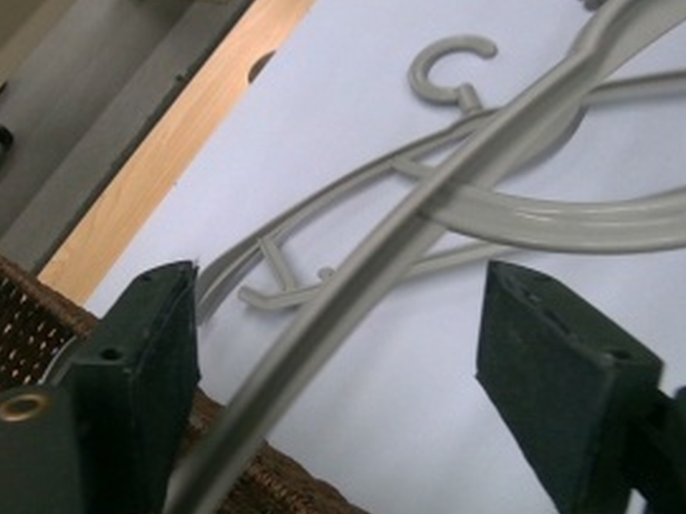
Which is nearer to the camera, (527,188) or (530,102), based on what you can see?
(530,102)

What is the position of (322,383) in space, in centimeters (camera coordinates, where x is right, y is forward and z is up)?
(-1.3, 32.1, -7.4)

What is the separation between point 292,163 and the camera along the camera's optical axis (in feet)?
1.350

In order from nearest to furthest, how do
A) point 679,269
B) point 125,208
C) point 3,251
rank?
point 679,269
point 125,208
point 3,251

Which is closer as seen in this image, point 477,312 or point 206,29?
point 477,312

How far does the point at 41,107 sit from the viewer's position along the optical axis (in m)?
1.694

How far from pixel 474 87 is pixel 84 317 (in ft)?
0.967

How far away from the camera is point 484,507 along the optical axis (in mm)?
267

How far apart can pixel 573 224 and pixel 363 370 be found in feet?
0.752

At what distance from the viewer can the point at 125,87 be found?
160.6cm

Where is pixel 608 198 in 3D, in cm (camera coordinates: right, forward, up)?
(14.8, 32.5, 3.2)

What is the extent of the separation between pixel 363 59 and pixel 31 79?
180.5cm

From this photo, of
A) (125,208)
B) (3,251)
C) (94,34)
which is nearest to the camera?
(125,208)

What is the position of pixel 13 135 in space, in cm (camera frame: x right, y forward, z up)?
(-106.2, 167.3, 39.4)

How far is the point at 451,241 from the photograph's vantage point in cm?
34.0

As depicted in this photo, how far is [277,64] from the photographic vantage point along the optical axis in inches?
18.53

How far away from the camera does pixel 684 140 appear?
1.075 ft

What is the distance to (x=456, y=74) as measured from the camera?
15.89 inches

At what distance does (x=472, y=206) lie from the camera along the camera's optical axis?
103 millimetres

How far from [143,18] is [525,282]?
1954 millimetres

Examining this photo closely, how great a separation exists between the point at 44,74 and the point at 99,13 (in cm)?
29.2

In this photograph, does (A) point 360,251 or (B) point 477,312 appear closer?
(A) point 360,251

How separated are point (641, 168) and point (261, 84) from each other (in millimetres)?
289
